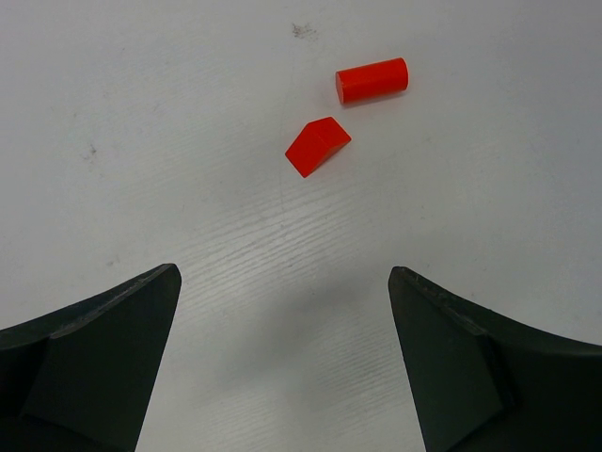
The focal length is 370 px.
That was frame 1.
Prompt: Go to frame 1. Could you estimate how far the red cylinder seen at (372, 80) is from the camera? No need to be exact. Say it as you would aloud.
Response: Twenty-seven centimetres.

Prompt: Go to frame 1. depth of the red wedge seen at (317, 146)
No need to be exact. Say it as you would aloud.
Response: Twenty-six centimetres.

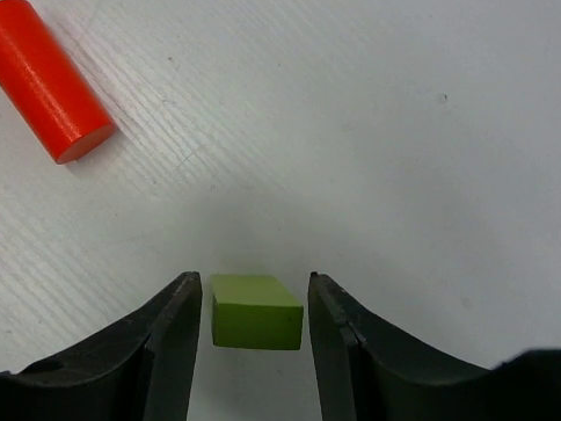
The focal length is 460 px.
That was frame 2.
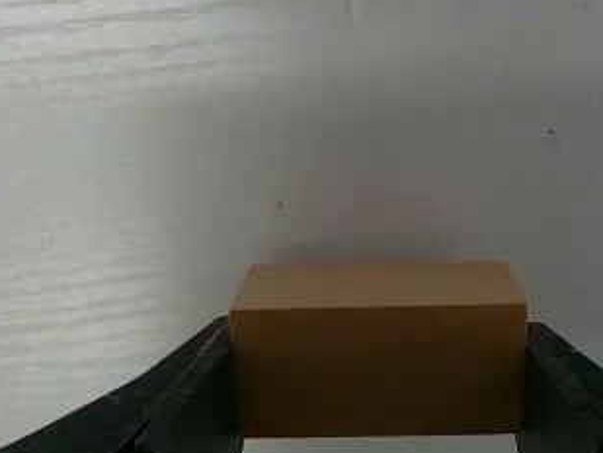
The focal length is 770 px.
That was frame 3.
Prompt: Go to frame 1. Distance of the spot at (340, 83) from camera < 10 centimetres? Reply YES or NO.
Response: NO.

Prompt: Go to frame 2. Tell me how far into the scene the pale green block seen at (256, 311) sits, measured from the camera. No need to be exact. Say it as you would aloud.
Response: Twelve centimetres.

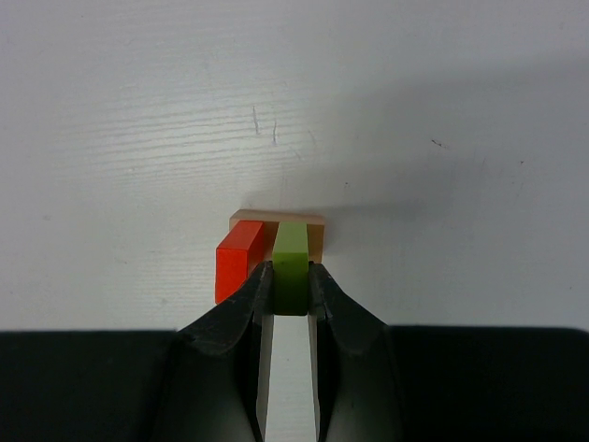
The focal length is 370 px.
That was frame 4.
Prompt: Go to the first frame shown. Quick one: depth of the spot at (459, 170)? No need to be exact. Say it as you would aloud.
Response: Twenty-eight centimetres.

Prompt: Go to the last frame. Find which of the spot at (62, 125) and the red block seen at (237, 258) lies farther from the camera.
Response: The spot at (62, 125).

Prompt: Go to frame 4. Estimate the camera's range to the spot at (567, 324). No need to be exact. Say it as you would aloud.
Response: Twenty-two centimetres.

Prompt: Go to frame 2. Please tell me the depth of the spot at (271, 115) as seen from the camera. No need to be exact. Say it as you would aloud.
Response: Eighteen centimetres.

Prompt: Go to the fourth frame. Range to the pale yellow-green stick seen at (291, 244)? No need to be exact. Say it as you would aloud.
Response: Fifteen centimetres.

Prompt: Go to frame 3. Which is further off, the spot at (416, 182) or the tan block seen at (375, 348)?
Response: The spot at (416, 182).

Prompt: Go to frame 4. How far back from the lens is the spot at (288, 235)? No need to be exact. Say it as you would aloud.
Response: Sixteen centimetres.

